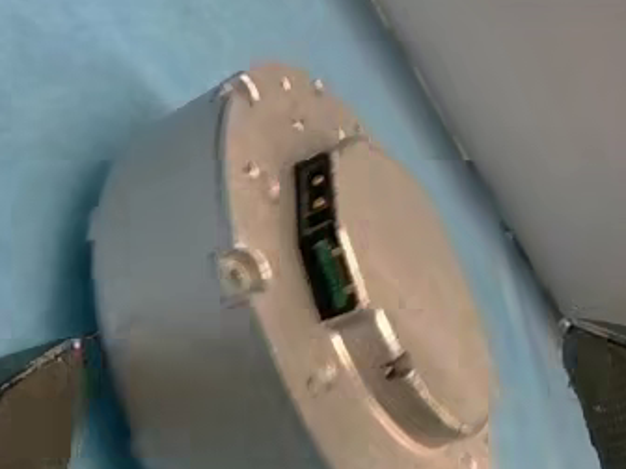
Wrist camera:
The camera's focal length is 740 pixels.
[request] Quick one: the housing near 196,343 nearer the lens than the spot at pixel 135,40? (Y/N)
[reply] Y
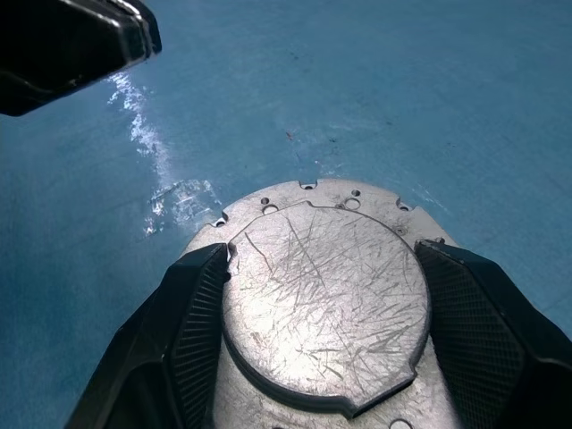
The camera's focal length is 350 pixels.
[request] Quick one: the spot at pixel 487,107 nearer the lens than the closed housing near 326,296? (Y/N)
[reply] N
